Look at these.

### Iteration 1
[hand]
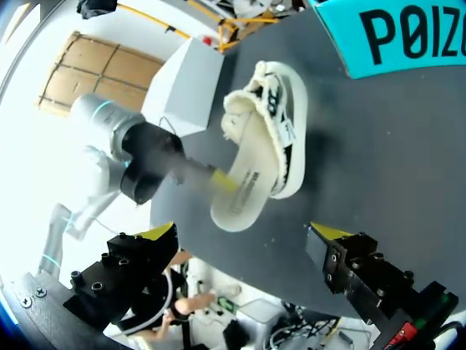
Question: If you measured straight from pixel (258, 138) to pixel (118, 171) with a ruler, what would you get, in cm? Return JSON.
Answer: {"estimate_cm": 26.7}


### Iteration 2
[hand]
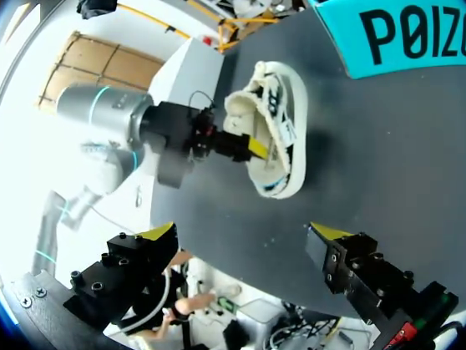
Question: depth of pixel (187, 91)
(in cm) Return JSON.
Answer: {"estimate_cm": 44.6}

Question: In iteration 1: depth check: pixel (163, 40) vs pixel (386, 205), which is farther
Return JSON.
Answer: {"estimate": "pixel (163, 40)"}

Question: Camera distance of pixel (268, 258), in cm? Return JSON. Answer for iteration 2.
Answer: {"estimate_cm": 28.6}

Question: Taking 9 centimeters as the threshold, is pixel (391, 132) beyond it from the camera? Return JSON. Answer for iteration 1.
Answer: {"estimate": true}

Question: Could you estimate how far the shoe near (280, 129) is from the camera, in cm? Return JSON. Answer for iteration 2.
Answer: {"estimate_cm": 23.2}

